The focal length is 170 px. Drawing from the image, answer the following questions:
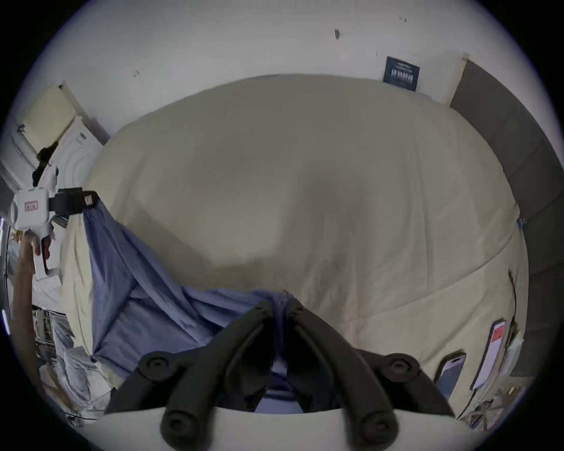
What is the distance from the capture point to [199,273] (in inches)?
8.81

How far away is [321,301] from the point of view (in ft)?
0.631

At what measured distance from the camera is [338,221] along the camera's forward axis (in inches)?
8.89

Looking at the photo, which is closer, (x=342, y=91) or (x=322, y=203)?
(x=322, y=203)

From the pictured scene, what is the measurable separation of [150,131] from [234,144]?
0.486 meters

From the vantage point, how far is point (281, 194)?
0.829 ft

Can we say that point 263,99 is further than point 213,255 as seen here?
Yes

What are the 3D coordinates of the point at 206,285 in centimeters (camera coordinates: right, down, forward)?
(-10.9, 8.6, 21.6)

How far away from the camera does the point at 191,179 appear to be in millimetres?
293

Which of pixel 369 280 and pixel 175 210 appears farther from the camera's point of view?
pixel 175 210

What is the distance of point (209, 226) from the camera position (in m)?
0.249

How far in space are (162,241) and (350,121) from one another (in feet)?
1.490

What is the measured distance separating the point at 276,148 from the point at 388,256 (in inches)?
10.35

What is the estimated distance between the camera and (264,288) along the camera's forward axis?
0.207m

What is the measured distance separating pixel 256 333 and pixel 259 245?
162mm

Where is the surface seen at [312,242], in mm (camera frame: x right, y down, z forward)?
(41, 22, 220)

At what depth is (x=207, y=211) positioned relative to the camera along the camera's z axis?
260 mm

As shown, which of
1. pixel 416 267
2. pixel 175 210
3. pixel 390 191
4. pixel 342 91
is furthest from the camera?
pixel 342 91

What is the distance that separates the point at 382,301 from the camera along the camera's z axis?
0.179 m

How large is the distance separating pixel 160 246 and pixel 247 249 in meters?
0.171

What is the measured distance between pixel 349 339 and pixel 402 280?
10.8 cm

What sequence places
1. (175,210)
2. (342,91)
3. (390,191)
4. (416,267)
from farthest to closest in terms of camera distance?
(342,91)
(175,210)
(390,191)
(416,267)

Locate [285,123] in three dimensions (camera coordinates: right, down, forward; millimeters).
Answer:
(7, -225, 323)
